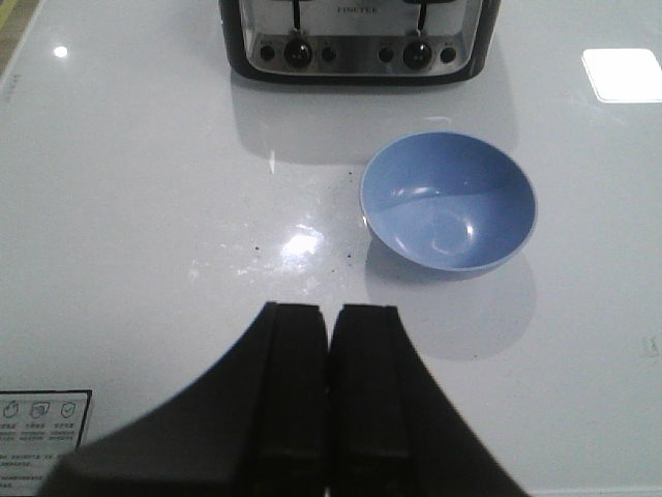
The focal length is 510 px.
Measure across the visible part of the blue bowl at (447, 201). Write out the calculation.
Physical size ≈ 13.4 cm
Edges: (364, 174), (532, 230)
Size in the image = sqrt((532 - 364)^2 + (230 - 174)^2) = 177 px
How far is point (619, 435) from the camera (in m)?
0.348
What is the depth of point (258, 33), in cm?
48.6
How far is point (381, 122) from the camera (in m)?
0.509
